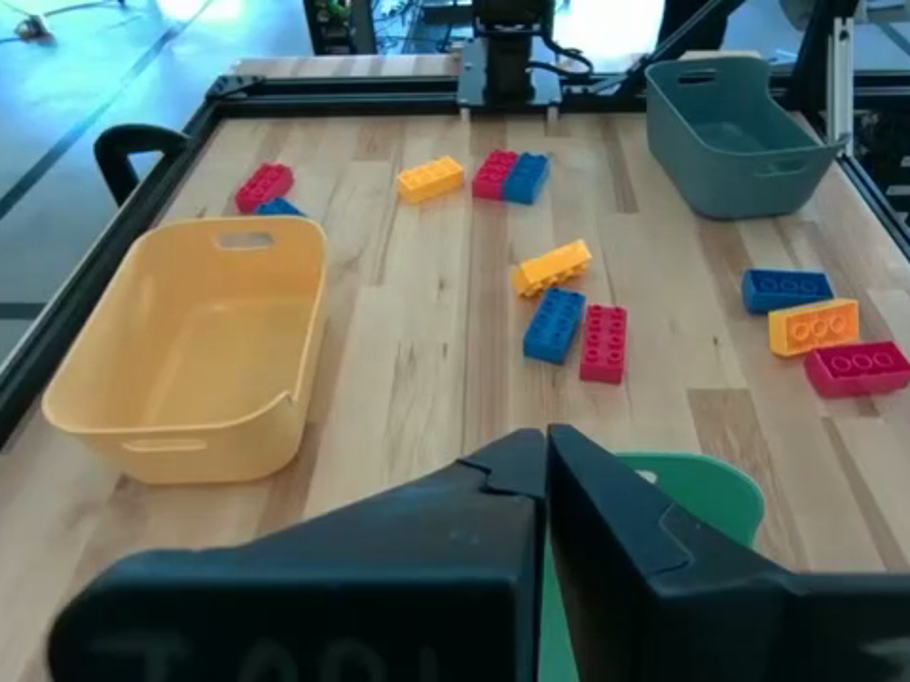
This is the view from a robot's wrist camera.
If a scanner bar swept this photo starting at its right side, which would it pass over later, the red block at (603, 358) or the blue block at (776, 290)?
The red block.

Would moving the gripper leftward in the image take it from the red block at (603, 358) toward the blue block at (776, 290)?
No.

